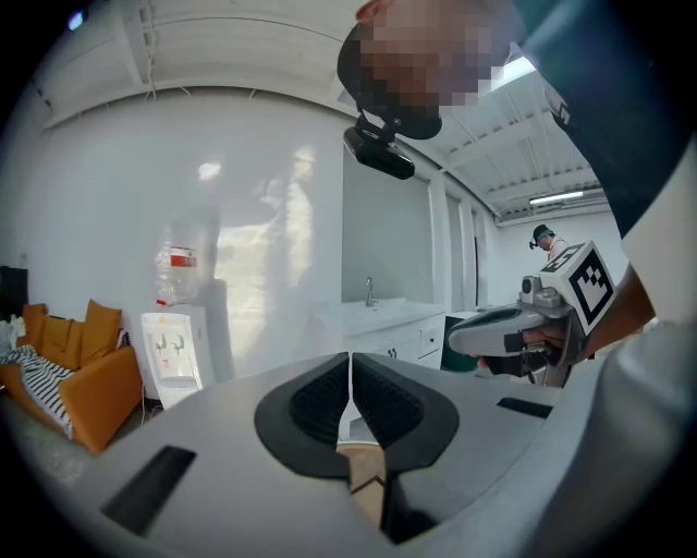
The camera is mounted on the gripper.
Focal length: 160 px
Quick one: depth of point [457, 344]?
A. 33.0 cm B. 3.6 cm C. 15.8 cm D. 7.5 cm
C
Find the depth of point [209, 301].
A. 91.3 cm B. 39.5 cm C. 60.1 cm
A
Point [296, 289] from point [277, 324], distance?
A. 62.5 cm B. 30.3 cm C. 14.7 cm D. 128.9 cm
B
